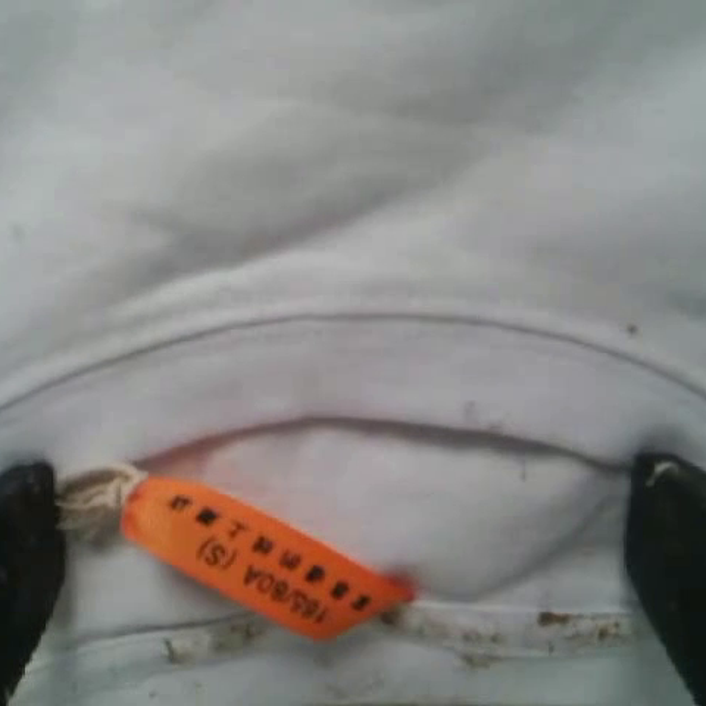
Whats the length of the orange tag at x=256, y=556

45 mm

So how far away from us is the orange tag at x=256, y=556 in this picture?

111 mm

